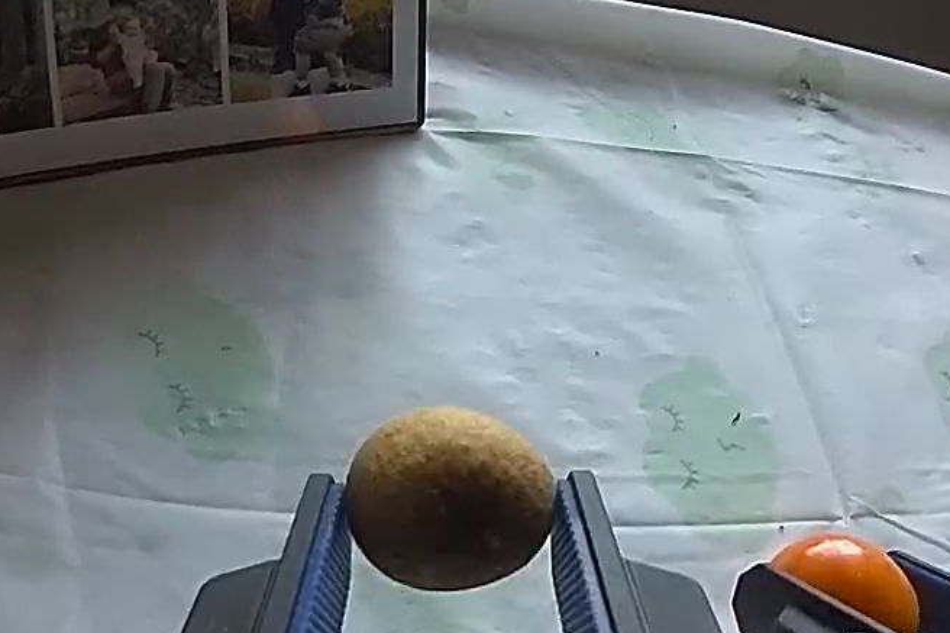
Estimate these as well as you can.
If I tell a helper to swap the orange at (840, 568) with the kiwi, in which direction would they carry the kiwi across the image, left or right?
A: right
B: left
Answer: A
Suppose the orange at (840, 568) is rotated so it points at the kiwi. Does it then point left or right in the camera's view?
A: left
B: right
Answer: A
